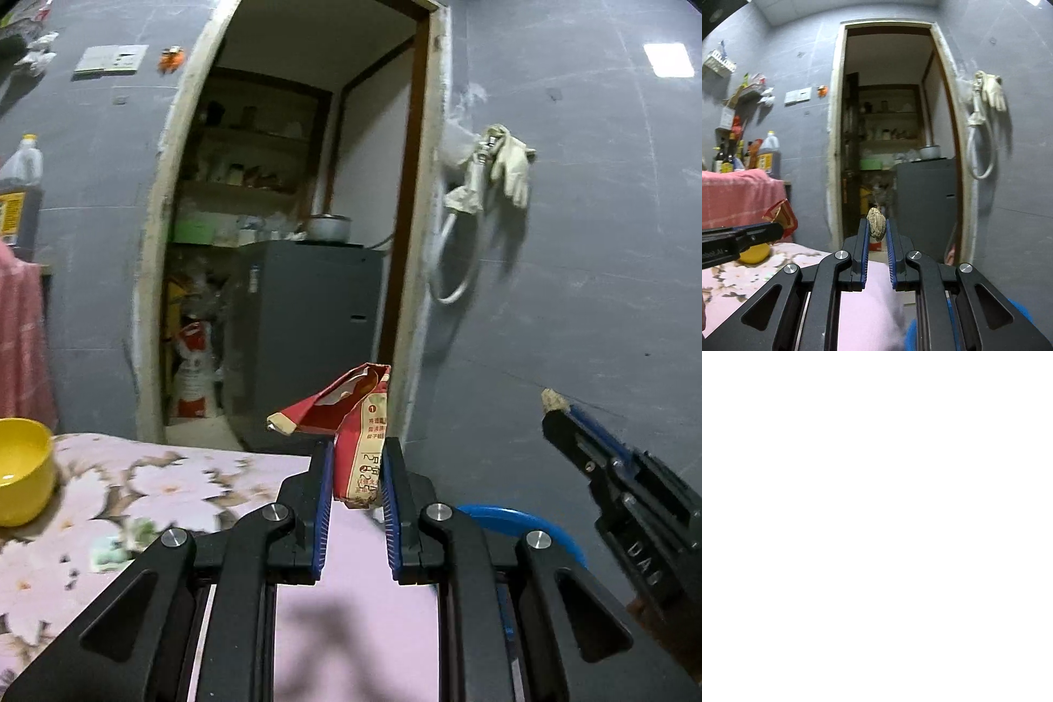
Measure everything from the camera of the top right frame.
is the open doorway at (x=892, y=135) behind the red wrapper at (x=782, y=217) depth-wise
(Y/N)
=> Y.
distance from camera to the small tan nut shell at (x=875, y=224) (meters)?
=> About 0.117 meters.
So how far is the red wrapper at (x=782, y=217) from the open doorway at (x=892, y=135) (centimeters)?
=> About 203.1 centimeters.
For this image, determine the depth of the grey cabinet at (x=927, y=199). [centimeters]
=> About 112.1 centimeters.
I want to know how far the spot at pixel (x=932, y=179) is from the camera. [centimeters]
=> About 113.4 centimeters.
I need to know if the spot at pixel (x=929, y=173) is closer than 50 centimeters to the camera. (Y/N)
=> N.
